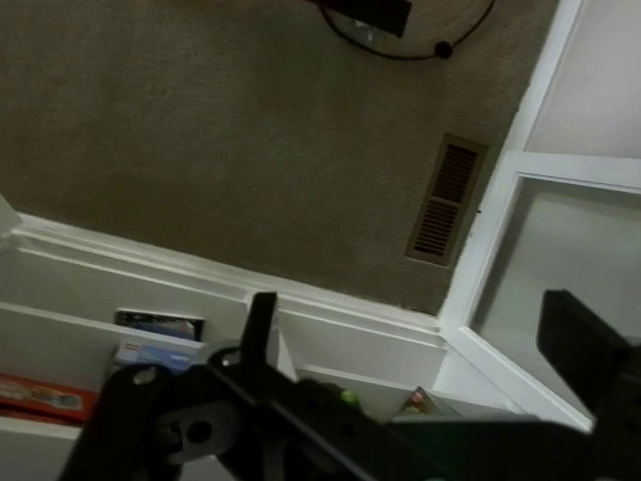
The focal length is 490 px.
What distance separates the carpet near (223, 146) from the camera? [mm]
Around 1119 millimetres.
How far into the scene is pixel (114, 151), counting from the camera? [mm]
Around 1072 millimetres.
Which is more close to camera, the open glazed door near (610, 260) or pixel (118, 361)?
Pixel (118, 361).
Estimate the camera's range to pixel (248, 82). [mm]
Around 1099 millimetres.
